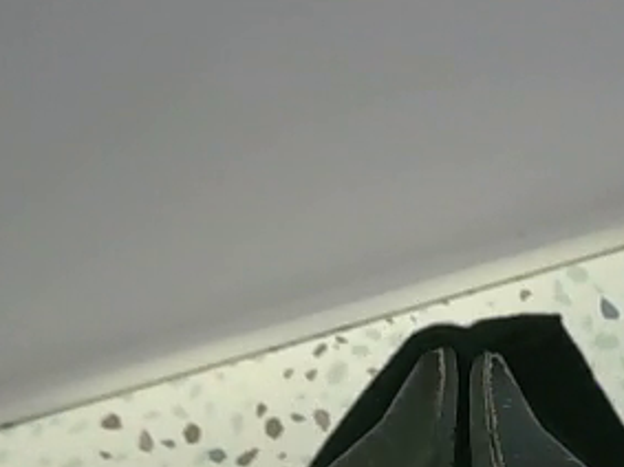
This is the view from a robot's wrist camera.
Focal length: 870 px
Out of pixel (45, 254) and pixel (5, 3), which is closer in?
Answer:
Pixel (5, 3)
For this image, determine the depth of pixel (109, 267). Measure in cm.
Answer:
69.3cm
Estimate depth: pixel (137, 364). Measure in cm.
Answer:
78.5cm
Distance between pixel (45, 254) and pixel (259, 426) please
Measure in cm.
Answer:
20.9cm
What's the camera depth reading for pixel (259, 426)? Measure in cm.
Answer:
71.4cm
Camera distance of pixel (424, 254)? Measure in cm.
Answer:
72.5cm
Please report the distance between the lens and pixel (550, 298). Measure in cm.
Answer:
68.8cm
